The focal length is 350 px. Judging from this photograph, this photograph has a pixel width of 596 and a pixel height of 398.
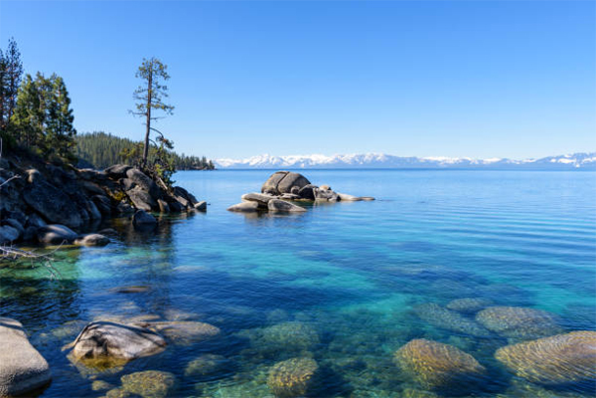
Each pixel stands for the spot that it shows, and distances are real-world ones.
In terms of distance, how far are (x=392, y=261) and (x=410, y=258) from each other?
1.32 meters

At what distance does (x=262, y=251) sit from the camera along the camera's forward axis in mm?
21375

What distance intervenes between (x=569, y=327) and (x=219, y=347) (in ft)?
34.4

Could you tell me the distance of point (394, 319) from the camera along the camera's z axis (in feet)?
36.9

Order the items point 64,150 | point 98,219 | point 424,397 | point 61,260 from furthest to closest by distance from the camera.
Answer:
1. point 64,150
2. point 98,219
3. point 61,260
4. point 424,397

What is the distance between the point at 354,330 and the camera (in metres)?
10.4

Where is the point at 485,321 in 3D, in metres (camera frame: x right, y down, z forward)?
(5.84, 3.83, 10.91)

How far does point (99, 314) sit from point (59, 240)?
1371 cm

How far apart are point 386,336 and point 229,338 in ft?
14.7

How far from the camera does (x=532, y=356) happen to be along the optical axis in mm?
8836

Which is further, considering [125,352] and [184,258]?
[184,258]

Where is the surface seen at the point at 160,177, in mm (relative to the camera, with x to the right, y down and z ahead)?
(-16882, -2621, 42906)

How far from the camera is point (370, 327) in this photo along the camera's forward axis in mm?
10672

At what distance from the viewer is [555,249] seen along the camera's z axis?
70.2 feet

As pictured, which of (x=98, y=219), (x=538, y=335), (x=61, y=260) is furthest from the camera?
(x=98, y=219)

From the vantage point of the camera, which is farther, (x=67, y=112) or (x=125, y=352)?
(x=67, y=112)

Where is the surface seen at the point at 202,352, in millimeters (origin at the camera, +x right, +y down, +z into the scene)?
(-2444, 3913, 8914)

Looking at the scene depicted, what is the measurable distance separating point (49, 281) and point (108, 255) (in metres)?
4.99

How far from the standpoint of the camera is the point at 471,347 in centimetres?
937

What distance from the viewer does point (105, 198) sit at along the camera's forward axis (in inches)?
1439

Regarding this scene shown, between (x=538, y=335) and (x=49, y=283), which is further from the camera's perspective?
(x=49, y=283)

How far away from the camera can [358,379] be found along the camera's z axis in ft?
26.1

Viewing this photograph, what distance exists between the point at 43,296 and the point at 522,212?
4317cm
